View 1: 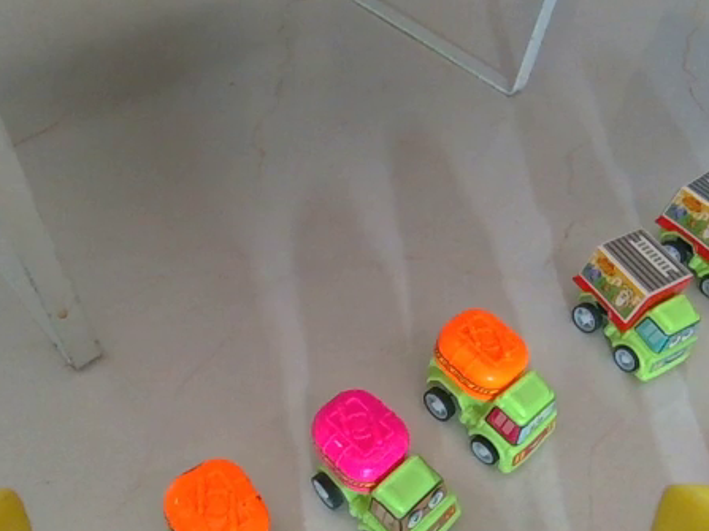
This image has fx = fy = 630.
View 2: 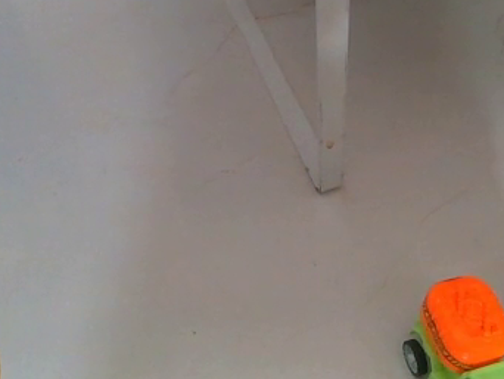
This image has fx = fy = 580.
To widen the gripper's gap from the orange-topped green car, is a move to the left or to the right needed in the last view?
left
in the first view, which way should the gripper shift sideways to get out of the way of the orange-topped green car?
left
